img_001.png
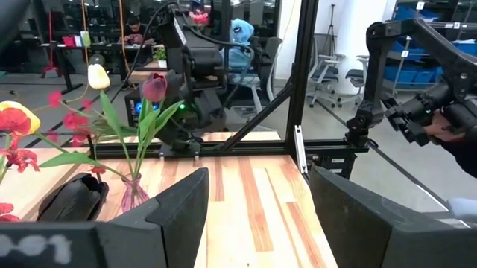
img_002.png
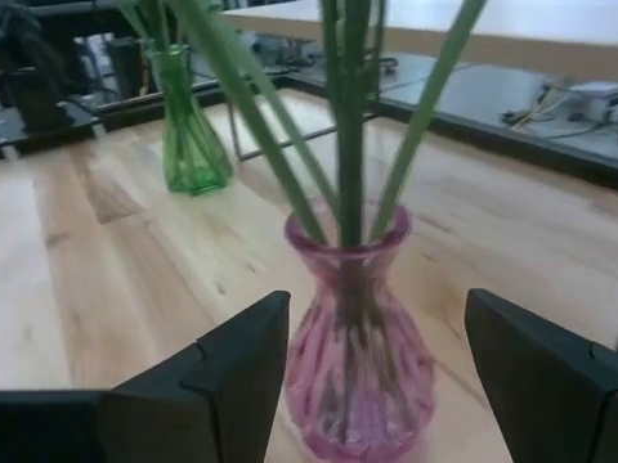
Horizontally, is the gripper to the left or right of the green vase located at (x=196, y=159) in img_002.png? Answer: Right.
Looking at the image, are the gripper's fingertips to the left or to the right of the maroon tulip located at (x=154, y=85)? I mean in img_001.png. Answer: Right.
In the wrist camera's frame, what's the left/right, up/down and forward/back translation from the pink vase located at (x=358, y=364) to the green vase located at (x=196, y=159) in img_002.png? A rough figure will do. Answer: Left: 14 cm, up: 11 cm and forward: 26 cm.
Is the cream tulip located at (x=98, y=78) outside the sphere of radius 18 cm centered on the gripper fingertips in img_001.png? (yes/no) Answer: Yes.
